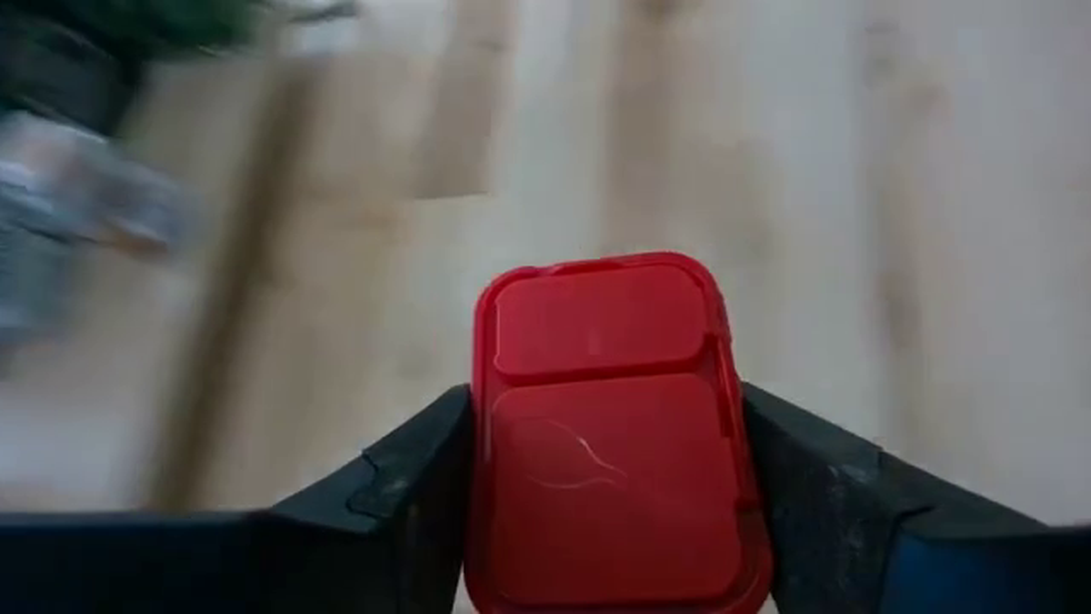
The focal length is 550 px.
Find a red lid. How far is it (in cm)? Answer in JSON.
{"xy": [619, 527], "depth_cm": 8.4}
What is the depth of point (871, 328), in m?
0.205
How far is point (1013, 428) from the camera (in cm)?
18.3
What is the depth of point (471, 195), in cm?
27.6
